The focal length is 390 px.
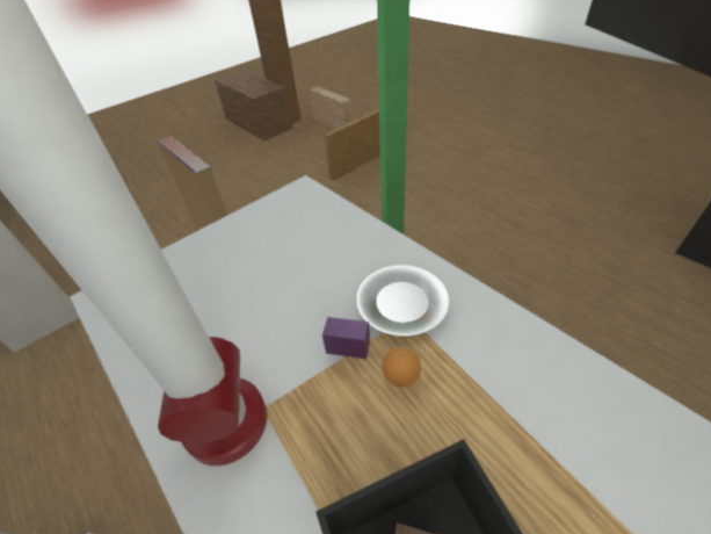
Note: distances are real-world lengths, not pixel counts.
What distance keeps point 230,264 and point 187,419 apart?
0.476 m

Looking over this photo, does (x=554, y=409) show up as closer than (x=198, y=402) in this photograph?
No

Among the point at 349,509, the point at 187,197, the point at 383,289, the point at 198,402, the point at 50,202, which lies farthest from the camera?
the point at 187,197

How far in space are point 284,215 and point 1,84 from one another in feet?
2.685

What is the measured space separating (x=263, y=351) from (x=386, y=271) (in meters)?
0.308

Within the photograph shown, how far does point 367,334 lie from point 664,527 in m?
0.479

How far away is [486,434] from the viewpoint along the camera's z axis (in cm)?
61.8

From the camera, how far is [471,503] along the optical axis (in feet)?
1.739

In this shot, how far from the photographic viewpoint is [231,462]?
60.6cm

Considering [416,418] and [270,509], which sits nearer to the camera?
[270,509]

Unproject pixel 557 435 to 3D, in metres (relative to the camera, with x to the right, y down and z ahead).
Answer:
(0.312, 0.261, 0.613)

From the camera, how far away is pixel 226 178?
2758 mm

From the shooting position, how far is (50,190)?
0.288 metres

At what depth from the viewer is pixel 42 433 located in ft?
4.988

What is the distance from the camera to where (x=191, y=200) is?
157.3 cm

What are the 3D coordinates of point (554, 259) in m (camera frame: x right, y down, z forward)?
(1.007, -0.039, 1.998)

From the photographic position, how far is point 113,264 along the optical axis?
34.6 cm
